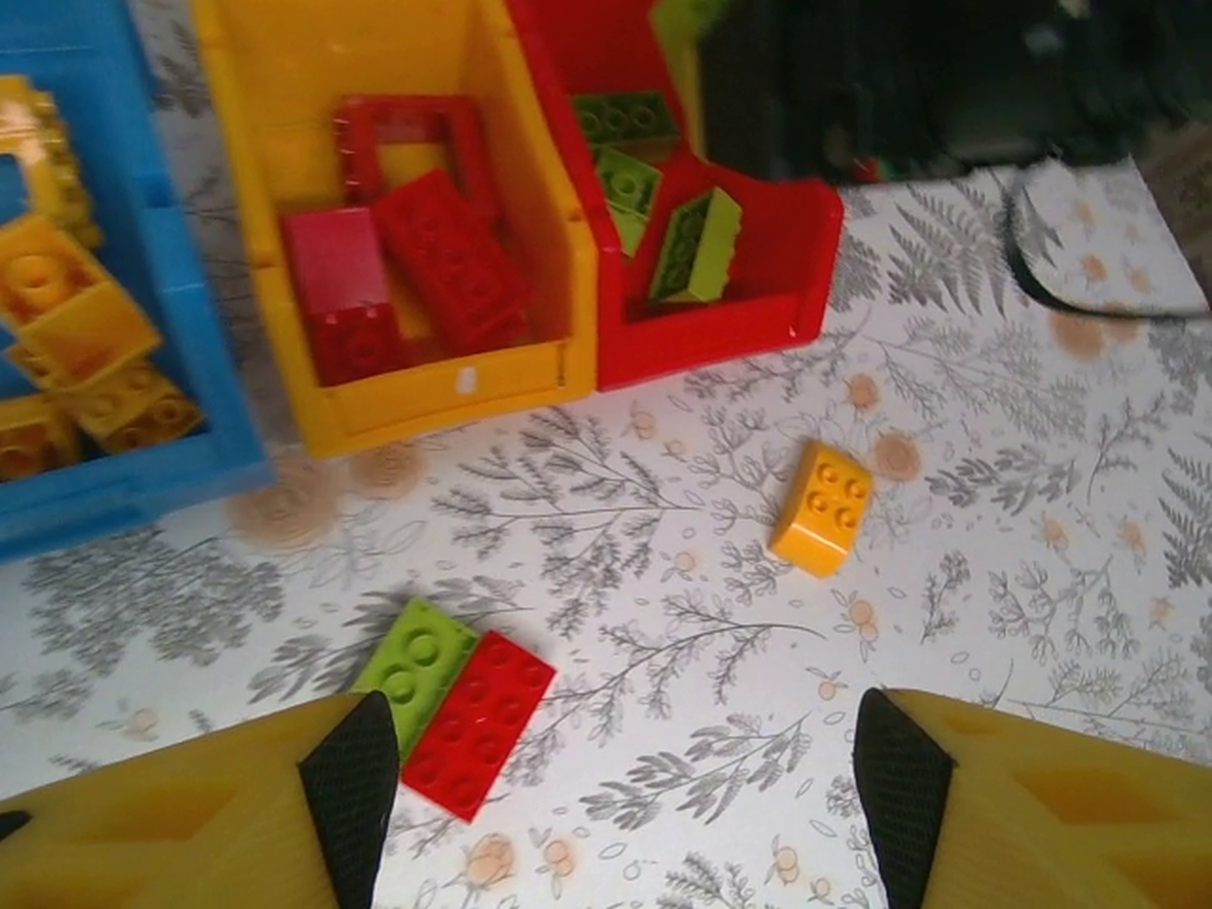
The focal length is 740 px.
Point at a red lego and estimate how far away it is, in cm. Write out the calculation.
Location: (468, 739)
Edge pixels: (434, 800), (521, 648)
Apparent size = sqrt((521 - 434)**2 + (800 - 648)**2) = 175 px
Real size ~ 6.2 cm
Depth = focal length * real size / apparent size = 740 * 6.2 / 175 = 26.2 cm
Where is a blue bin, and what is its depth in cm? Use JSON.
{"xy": [110, 497], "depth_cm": 23.2}
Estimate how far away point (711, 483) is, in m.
0.355
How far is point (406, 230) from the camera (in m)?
0.292
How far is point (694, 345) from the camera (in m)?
0.331
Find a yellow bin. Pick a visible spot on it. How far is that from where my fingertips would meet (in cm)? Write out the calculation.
Where the fingertips would meet: at (626, 725), depth ~ 9.4 cm
Yellow bin: at (279, 61), depth ~ 30.3 cm
Forward = object depth - fingertip depth = 30.3 - 9.4 = 20.9 cm
Right of the fingertips ~ -14.0 cm
Down from the fingertips ~ -19.8 cm
Distance = sqrt(forward**2 + right**2 + down**2) = sqrt(20.9**2 + (-14.0)**2 + (-19.8)**2) = 32.0 cm
